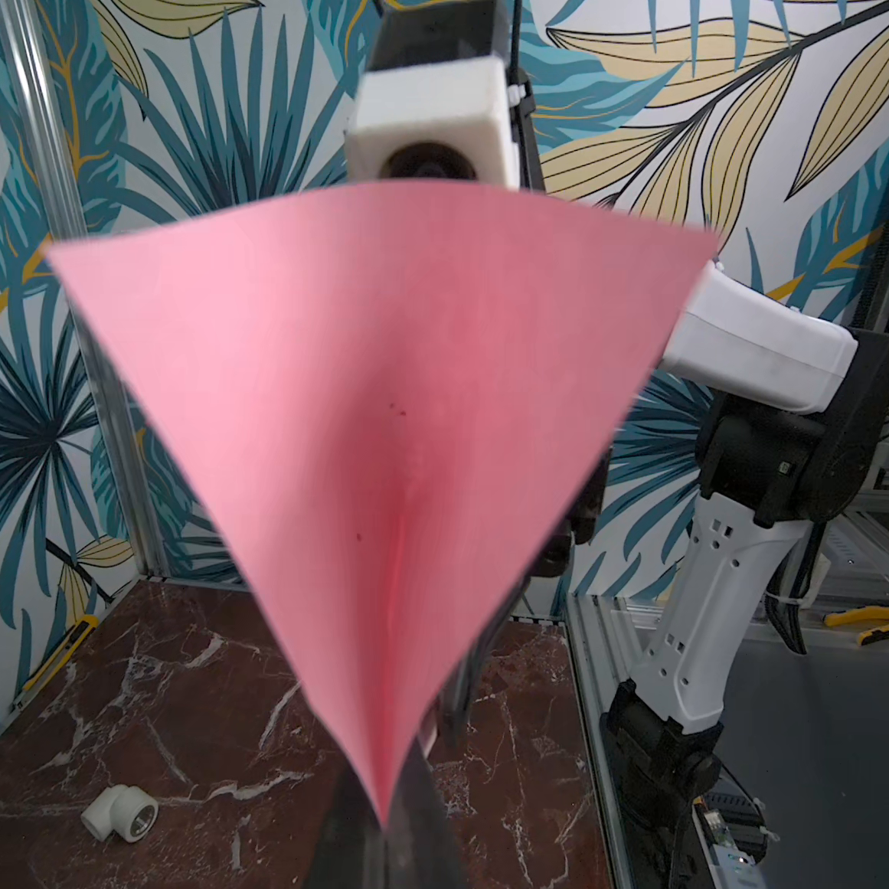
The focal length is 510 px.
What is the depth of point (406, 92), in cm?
10.3
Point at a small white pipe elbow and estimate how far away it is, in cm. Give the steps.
Position in the image: (121, 812)
Edges: (99, 794), (144, 836)
Span in pixels = sqrt((144 - 99)^2 + (836 - 794)^2) = 62 px
Actual span: about 6.2 cm
Depth = focal length * actual span / span in pixels = 510 * 6.2 / 62 = 51.0 cm
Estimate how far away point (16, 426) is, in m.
0.69
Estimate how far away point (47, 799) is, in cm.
57.0
